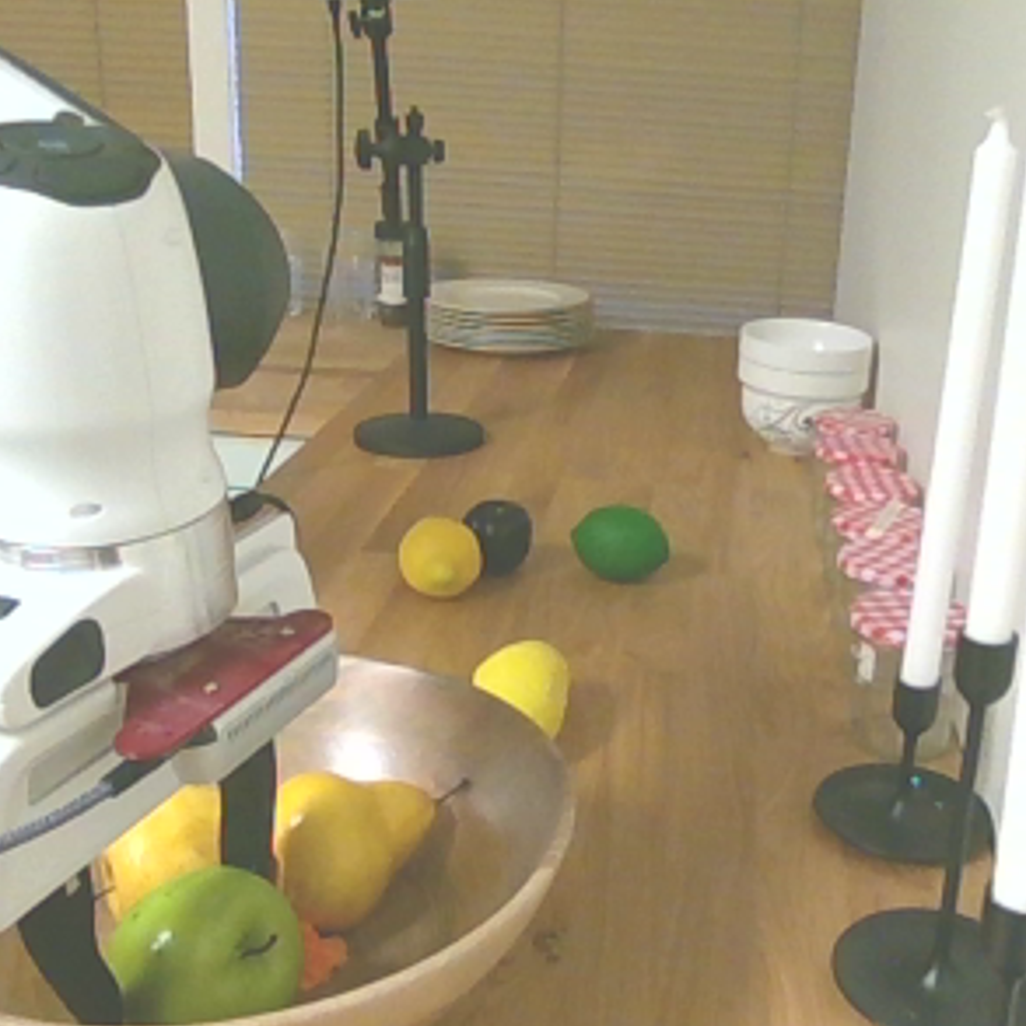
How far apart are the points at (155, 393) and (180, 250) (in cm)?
4.9
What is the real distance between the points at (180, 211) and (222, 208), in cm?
10.7
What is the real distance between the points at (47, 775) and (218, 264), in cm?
21.0
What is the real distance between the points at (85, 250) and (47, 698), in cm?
14.6
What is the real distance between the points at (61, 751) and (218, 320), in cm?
18.2
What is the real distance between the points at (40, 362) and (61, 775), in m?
0.149
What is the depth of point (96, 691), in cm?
47.4
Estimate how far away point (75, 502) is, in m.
0.457
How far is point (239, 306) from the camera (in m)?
0.563
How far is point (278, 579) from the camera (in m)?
0.573
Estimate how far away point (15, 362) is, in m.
0.435
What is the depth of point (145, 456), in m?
0.463
